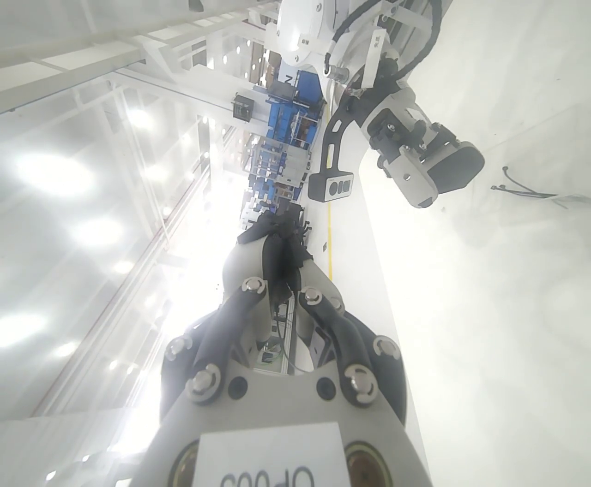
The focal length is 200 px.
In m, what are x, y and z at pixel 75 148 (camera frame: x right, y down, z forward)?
(-3.487, -1.564, 3.444)

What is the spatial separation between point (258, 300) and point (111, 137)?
552.4 centimetres

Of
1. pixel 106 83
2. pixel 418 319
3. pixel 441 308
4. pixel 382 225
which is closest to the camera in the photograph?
pixel 441 308

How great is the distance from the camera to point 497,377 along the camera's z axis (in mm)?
239

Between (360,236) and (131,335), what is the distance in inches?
240.25

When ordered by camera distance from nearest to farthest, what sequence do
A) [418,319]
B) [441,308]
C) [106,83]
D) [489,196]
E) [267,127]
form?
[489,196], [441,308], [418,319], [106,83], [267,127]

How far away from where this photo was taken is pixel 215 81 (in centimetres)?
495.3

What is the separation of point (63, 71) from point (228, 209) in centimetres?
400.9

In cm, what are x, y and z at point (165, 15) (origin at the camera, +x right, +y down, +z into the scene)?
(-260.1, -498.1, 451.9)

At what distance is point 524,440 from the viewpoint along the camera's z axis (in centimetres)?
20.6

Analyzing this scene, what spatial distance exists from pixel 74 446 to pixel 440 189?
23.818 ft

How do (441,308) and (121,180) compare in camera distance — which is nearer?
(441,308)

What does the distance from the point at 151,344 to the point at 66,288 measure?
2.904m

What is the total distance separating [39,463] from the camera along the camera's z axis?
3560 millimetres

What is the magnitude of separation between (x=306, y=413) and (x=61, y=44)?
18.254 feet

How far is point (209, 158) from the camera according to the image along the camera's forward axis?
6.449 meters

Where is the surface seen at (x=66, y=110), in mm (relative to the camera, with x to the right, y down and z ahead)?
(-3430, -2065, 3235)

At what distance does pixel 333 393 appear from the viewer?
0.061 meters

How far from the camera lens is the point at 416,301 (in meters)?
0.383

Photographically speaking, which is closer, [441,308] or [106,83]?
[441,308]

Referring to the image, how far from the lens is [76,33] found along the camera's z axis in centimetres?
328.4

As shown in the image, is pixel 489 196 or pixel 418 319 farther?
pixel 418 319

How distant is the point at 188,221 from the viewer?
6331 millimetres
